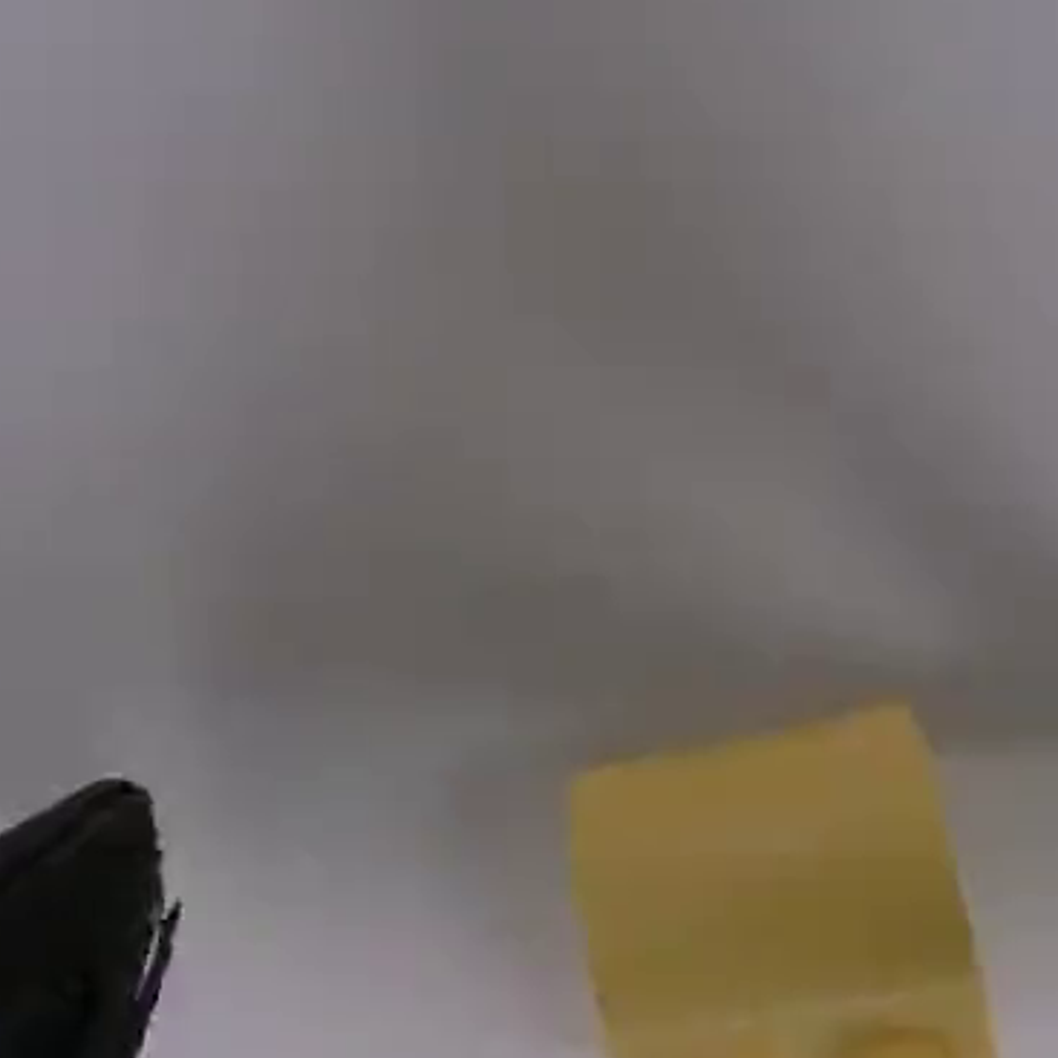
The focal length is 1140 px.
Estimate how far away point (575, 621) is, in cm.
10.0
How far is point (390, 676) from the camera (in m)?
0.10
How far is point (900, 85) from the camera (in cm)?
8.2
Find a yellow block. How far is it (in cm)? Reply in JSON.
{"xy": [771, 909], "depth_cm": 9.5}
